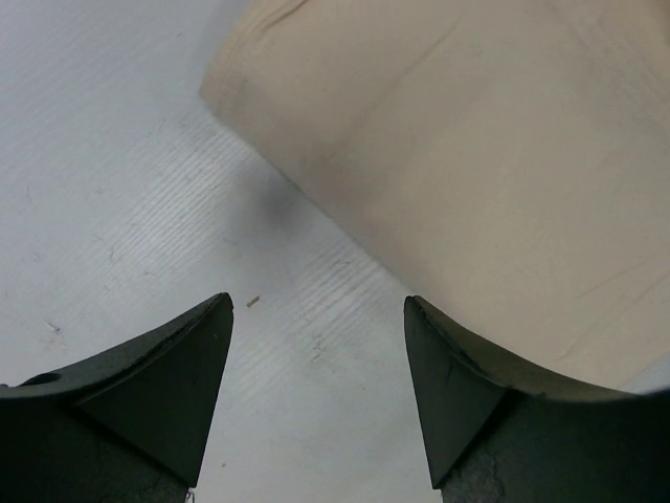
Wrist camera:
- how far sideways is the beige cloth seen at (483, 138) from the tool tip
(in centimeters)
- I'd say 10.0 centimeters to the right.
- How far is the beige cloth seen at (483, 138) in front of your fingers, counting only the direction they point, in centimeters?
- Around 14.6 centimeters to go.
